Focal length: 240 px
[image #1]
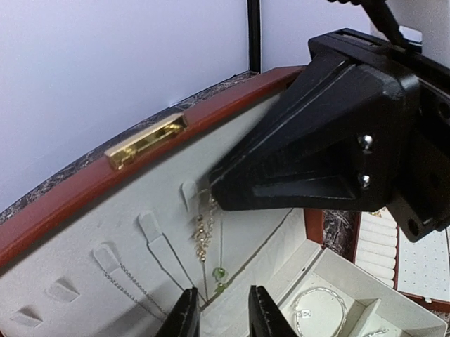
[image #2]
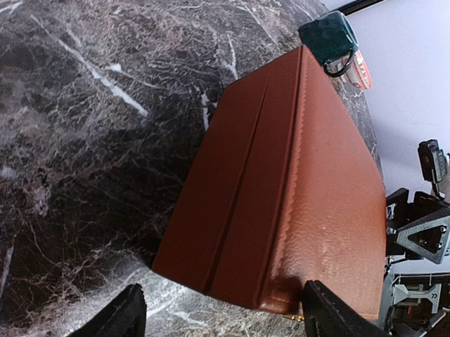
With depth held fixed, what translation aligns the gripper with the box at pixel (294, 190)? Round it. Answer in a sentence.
The in-plane displacement between the gripper axis and the box at pixel (294, 190) amounts to 0.03 m right and 0.04 m up.
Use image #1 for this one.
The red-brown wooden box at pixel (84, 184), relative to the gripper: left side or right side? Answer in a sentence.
The red-brown wooden box at pixel (84, 184) is positioned to the gripper's left.
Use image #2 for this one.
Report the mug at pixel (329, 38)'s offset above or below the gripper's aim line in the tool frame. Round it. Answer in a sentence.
Viewed through the wrist-mounted camera, the mug at pixel (329, 38) is displaced vertically from the gripper's boresight by 0.15 m up.
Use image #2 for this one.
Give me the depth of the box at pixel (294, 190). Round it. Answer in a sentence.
From where the picture was taken, the box at pixel (294, 190) is about 0.10 m away.
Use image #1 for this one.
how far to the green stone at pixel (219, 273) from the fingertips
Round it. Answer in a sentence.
The gap between the jaw tips and the green stone at pixel (219, 273) is about 0.06 m.
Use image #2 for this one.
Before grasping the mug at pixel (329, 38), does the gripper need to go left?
no
